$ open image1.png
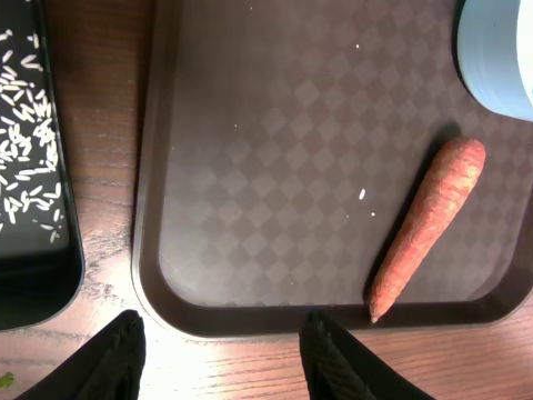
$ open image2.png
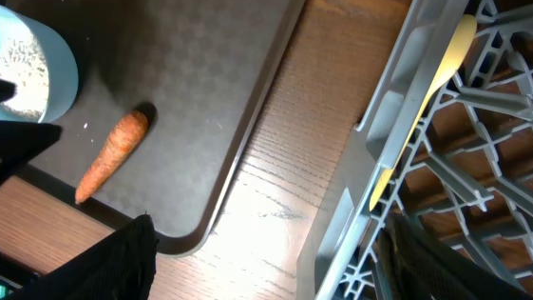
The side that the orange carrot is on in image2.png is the left.
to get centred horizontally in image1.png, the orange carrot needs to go left.
